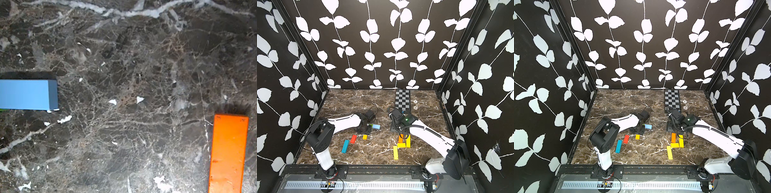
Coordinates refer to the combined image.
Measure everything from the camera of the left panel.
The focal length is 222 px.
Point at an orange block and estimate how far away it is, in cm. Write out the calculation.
Pixel: (227, 167)
Edges: (210, 164), (243, 167)
Size in pixels = sqrt((243 - 210)**2 + (167 - 164)**2) = 33 px
True size ~ 3.0 cm
Depth = focal length * true size / size in pixels = 222 * 3.0 / 33 = 20.2 cm
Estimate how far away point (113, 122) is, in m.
0.23
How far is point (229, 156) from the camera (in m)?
0.20
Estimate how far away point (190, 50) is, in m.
0.21
